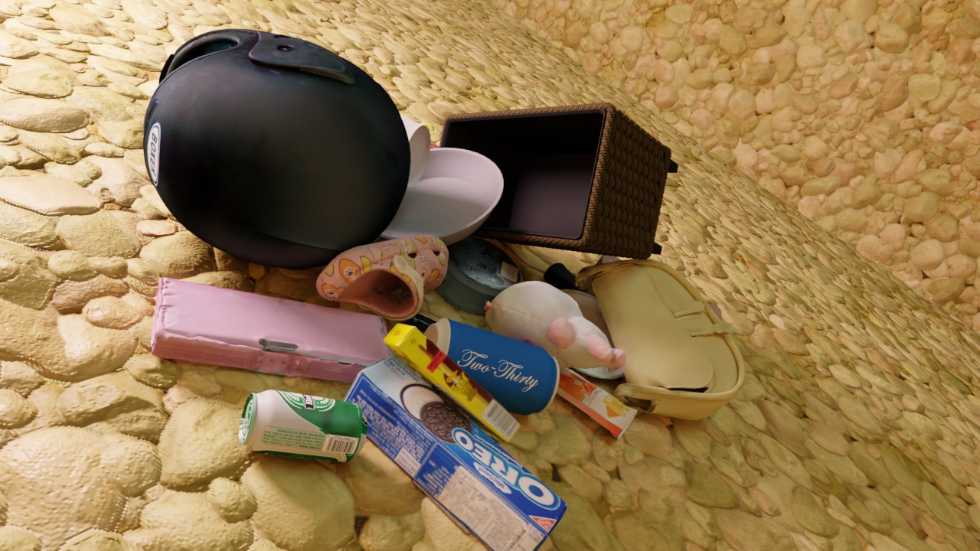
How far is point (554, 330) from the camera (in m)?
0.800
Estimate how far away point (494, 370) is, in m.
0.735
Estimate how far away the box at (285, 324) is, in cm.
69.8
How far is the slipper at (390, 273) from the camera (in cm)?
79.5
